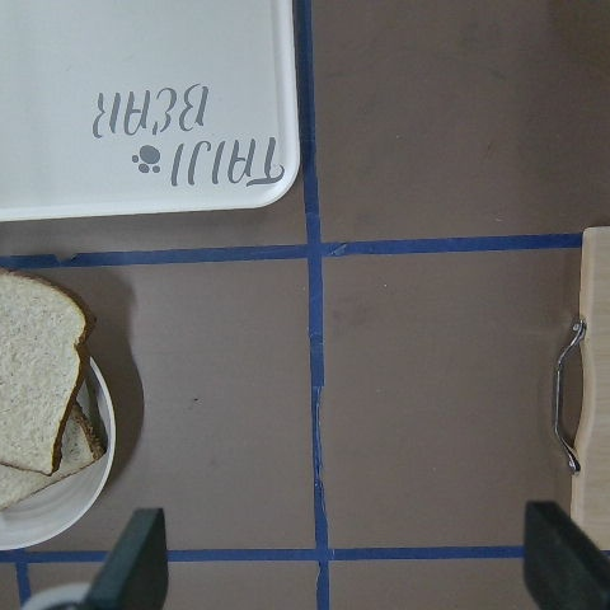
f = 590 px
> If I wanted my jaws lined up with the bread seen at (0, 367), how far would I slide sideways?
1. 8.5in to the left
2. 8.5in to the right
1.
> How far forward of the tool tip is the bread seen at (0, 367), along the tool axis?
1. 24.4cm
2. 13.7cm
1.
